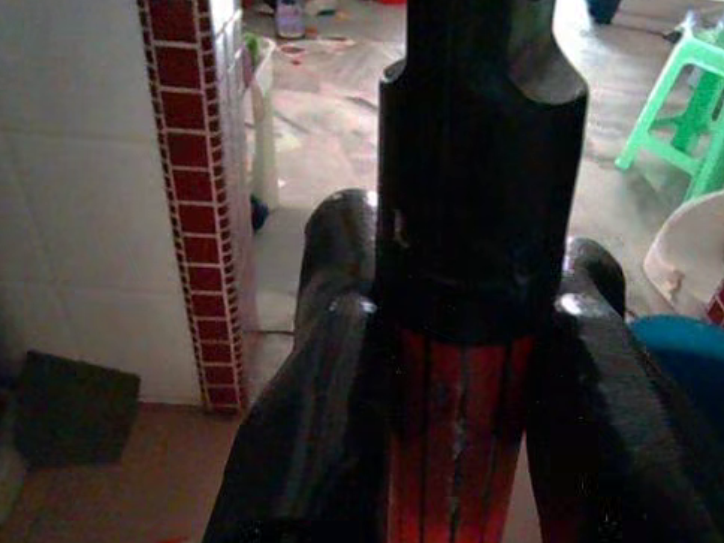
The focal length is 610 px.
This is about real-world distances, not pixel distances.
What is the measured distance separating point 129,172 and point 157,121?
3.34 inches

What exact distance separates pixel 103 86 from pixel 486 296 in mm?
691

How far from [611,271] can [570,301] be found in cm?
4.0

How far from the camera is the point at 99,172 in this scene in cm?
74.2

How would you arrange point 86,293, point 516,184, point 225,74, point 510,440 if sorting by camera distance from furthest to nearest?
1. point 86,293
2. point 225,74
3. point 510,440
4. point 516,184

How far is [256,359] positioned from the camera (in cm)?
109.9

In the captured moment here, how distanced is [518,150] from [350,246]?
0.135ft

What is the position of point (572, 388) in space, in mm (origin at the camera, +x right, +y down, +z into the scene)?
(25, 14, 70)

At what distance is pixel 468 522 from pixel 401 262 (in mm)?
48

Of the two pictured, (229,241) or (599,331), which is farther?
(229,241)

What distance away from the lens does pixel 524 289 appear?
69 mm

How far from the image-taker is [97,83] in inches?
26.16

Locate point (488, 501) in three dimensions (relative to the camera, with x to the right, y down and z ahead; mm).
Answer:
(20, 36, 94)

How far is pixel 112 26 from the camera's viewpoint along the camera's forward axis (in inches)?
24.50

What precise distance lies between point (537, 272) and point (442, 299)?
0.45 inches

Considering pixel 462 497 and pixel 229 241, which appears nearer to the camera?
pixel 462 497

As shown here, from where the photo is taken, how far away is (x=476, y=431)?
8.3 centimetres

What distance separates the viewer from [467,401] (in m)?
0.079

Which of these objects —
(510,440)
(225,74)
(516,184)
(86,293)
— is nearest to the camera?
(516,184)

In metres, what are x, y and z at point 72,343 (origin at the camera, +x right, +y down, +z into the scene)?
(-0.428, 0.106, 0.946)

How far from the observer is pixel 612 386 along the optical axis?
66mm

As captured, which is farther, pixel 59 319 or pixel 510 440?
pixel 59 319

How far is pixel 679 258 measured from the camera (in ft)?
4.270
